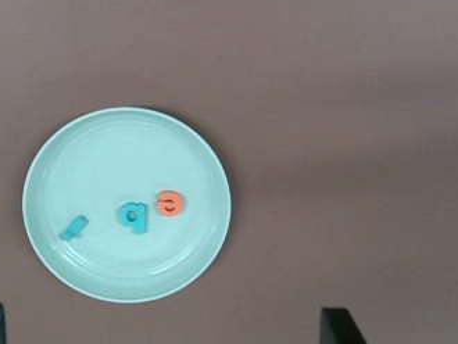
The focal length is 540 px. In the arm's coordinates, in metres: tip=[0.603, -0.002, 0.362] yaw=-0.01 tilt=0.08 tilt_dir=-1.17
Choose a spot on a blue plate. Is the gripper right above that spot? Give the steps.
Blue plate: at (121, 239)
Going straight down, the gripper lands at: (176, 120)
Offset right in the image ≈ -0.058 m
Offset up in the image ≈ -0.125 m
Image right, in the arm's axes = (cos(yaw), sin(yaw)) = (cos(-0.01), sin(-0.01)) = (1.000, -0.010)
Image up, in the arm's axes = (-sin(yaw), cos(yaw)) = (0.010, 1.000)
Move = offset right × image right + offset up × image up = -0.058 × (1.000, -0.010) + (-0.125) × (0.010, 1.000) = (-0.059, -0.124) m
Target = tip + move = (0.603, -0.002) + (-0.059, -0.124) = (0.544, -0.126) m
Length of the move = √((-0.059)² + (-0.124)²) = 0.137 m
Lined up (within 0.02 m)? 0.137 ≥ 0.02, so no
